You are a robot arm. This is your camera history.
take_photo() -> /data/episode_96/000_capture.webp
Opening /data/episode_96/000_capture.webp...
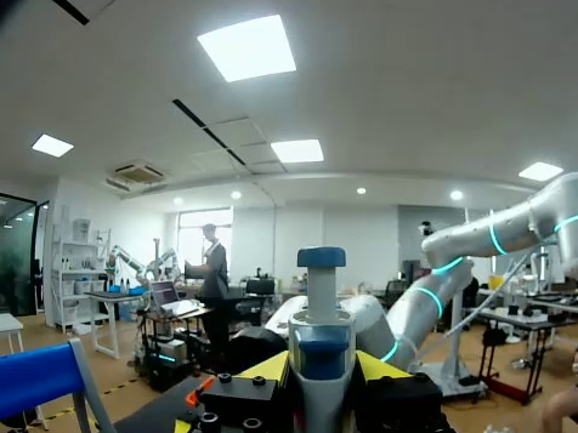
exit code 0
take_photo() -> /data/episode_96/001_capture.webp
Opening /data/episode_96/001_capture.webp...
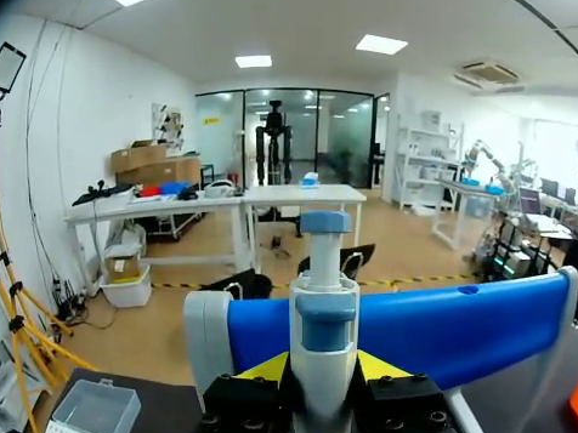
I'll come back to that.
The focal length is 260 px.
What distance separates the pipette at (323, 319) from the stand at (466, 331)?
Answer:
Around 0.10 m.
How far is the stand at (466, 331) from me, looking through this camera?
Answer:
Around 0.11 m.
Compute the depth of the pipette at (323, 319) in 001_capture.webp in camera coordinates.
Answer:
Around 0.08 m.
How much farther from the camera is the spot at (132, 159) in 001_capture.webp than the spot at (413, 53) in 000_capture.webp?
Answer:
1.03 m.
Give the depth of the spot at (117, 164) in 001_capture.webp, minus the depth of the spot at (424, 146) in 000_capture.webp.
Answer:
-0.43 m.
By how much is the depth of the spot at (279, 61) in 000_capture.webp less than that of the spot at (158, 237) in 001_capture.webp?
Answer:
1.34 m.
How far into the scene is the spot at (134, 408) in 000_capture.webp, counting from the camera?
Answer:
Around 1.32 m.
